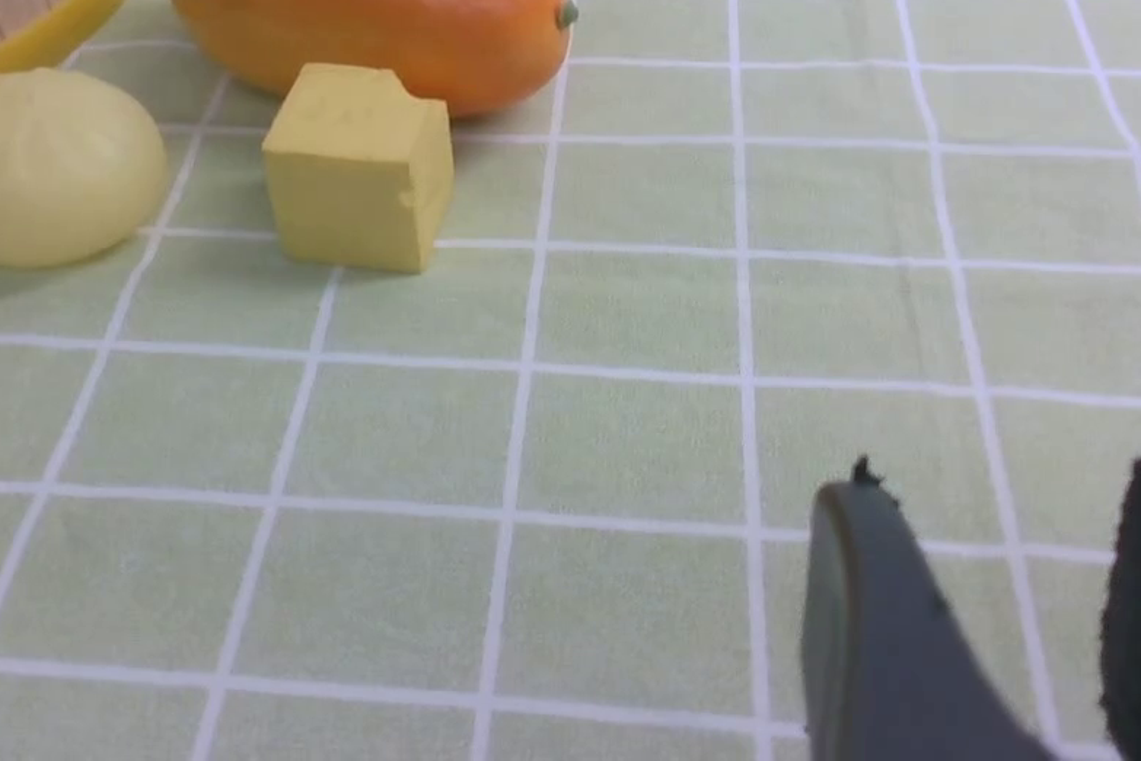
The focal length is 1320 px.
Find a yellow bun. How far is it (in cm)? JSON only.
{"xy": [44, 175], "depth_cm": 30.6}
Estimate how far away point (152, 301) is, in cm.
31.4
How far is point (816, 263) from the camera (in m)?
0.301
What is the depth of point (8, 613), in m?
0.259
